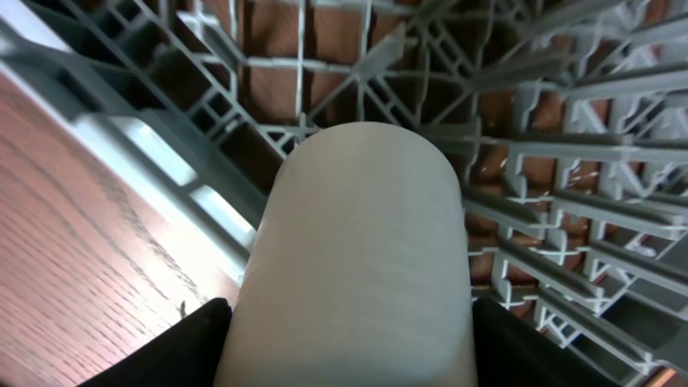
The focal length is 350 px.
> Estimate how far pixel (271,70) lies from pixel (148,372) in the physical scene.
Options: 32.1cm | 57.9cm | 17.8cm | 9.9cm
17.8cm
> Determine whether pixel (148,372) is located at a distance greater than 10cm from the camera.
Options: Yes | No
No
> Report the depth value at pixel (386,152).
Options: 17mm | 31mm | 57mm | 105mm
105mm
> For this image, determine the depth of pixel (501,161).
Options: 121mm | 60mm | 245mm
245mm
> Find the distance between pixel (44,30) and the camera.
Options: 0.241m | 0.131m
0.131m
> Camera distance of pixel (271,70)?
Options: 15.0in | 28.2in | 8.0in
8.0in
